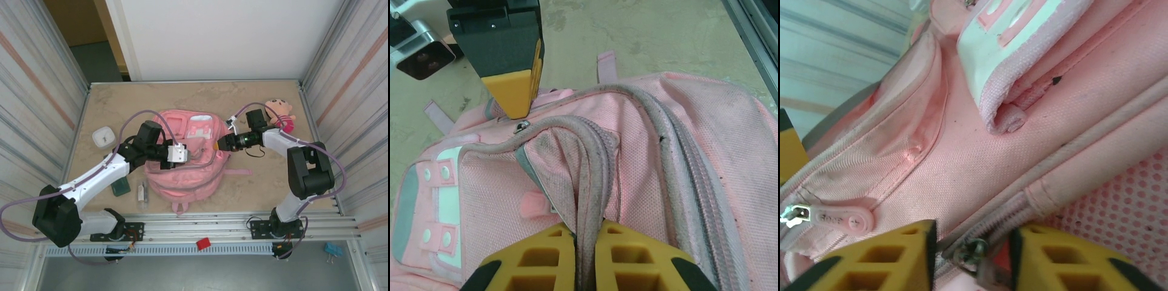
Q1. I want to know how far point (x=879, y=194) is from the camera.
[A] 115 mm
[B] 194 mm
[C] 328 mm
A1. A

Q2. I want to know how far the metal zip slider at (x=975, y=250) is from the camera.
[A] 181 mm
[B] 81 mm
[C] 121 mm
[D] 271 mm
A2. B

Q3. I want to know how far point (x=1008, y=197) is from the camera.
[A] 57 mm
[B] 81 mm
A3. B

Q4. I want to know how far point (x=1144, y=109) is from the camera.
[A] 30 mm
[B] 65 mm
A4. B

